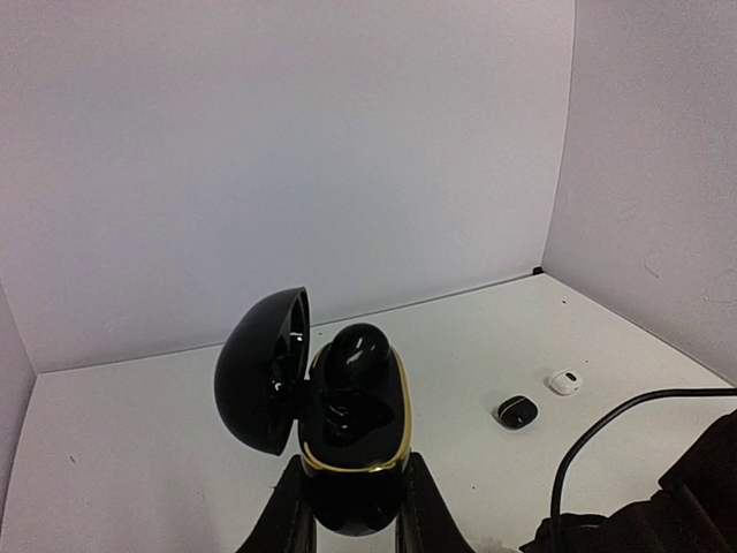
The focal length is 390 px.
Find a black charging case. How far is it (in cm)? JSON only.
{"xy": [354, 477], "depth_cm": 7.4}
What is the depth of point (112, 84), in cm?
40.2
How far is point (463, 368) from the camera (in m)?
0.581
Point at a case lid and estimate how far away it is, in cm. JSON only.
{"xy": [261, 362], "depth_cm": 8.4}
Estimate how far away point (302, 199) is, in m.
0.598
